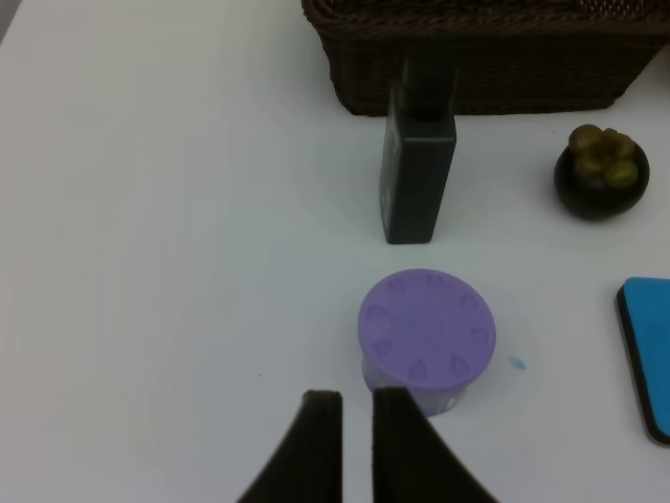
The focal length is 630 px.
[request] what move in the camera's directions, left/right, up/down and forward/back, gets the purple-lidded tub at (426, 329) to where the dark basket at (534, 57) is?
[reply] Right by 93 mm, then up by 185 mm, then forward by 116 mm
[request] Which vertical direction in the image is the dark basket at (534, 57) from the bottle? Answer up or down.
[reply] Up
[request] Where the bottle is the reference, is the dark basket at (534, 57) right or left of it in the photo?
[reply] Right
